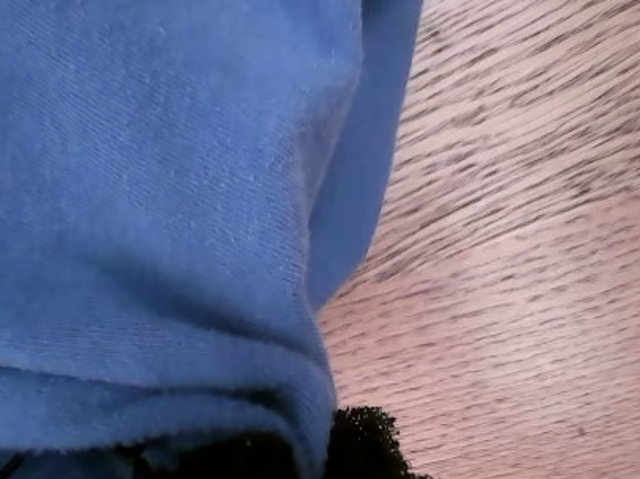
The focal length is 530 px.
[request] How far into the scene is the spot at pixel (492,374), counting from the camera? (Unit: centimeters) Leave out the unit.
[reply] 13.9
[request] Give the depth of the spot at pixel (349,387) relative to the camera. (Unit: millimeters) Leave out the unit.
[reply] 138
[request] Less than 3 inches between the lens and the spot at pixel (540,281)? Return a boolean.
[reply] false
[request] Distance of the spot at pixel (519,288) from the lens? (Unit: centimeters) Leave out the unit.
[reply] 13.4
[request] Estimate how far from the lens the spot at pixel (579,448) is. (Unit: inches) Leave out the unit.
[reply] 5.7
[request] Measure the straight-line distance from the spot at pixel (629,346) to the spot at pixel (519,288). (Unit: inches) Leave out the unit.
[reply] 1.2
